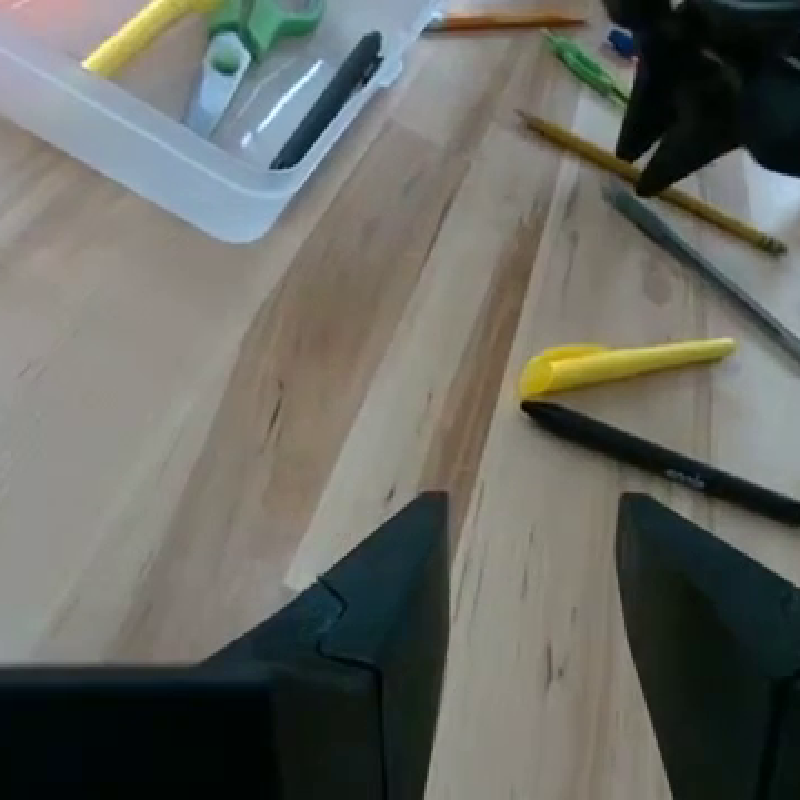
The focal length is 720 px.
Q1. Is the gripper to the left of the yellow marker @ (565, 367) in the image? (Y/N)
A1. Y.

Q2. Ignoring left-right and up-down, how far ahead of the fingers along the gripper's pointing direction is the box @ (1, 47)? In millimeters, please.
A2. Looks like 129 millimeters.

Q3. side-to-side offset of the box @ (1, 47) from fingertips
In millimeters, please.
A3. Roughly 147 millimeters left for the box @ (1, 47).

Q4. how far in front of the tool tip is the black pen @ (558, 421), along the approach
In millimeters, please.
A4. Approximately 152 millimeters.

Q5. The gripper must shift which way to line up with the black pen @ (558, 421), left or right?
A5. Right, as far as I can tell.

Q6. In gripper-forward terms, how far away is the yellow marker @ (565, 367) from the tips? In millimeters, please.
A6. Approximately 169 millimeters.

Q7. In the gripper's frame of reference, is the box @ (1, 47) up or down from the jaws' axis, and how much? In millimeters, please.
A7. 82 millimeters up in the tool frame.

